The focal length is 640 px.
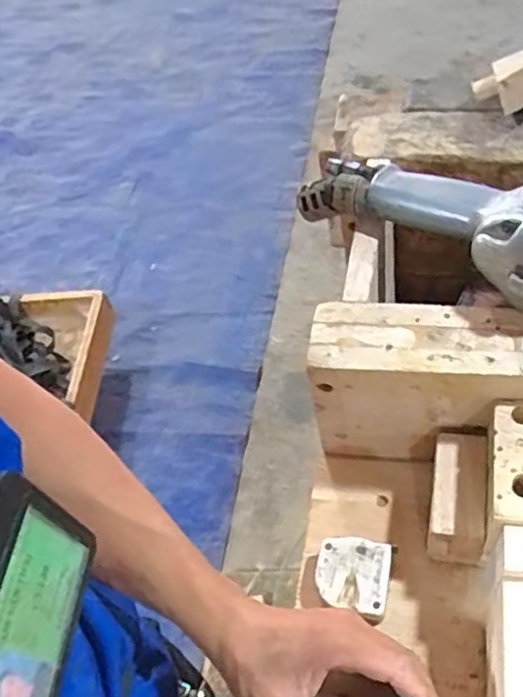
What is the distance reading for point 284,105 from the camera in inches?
102.11

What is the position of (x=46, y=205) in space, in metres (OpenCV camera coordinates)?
(-0.752, -0.497, 2.554)

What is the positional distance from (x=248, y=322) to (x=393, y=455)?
4.574 feet

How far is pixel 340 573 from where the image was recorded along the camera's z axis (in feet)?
1.347

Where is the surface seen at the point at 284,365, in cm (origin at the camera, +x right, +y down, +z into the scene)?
(6.6, 5.0, 172.5)

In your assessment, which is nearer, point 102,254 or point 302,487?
point 302,487

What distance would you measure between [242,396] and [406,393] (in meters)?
1.286

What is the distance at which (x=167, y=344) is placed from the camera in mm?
1854

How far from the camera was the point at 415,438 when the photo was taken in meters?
0.457

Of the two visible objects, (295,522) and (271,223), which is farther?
(271,223)

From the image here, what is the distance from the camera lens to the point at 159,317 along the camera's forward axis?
1965 mm

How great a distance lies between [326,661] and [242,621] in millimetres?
58

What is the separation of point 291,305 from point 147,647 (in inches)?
58.46

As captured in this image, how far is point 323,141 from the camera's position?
2.471m

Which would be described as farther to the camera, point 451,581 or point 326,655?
point 451,581

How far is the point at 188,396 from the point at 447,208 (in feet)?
4.269

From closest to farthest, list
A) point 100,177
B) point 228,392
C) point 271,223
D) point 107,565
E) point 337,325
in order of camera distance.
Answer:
1. point 107,565
2. point 337,325
3. point 228,392
4. point 271,223
5. point 100,177

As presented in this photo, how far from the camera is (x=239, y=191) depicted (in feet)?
7.596

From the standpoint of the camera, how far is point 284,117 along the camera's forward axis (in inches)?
100.48

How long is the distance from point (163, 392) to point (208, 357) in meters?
0.164

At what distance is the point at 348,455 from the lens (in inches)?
19.26

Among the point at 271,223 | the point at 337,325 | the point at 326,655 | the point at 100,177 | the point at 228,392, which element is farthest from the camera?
the point at 100,177

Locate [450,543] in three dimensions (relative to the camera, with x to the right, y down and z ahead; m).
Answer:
(0.122, 0.127, 0.393)
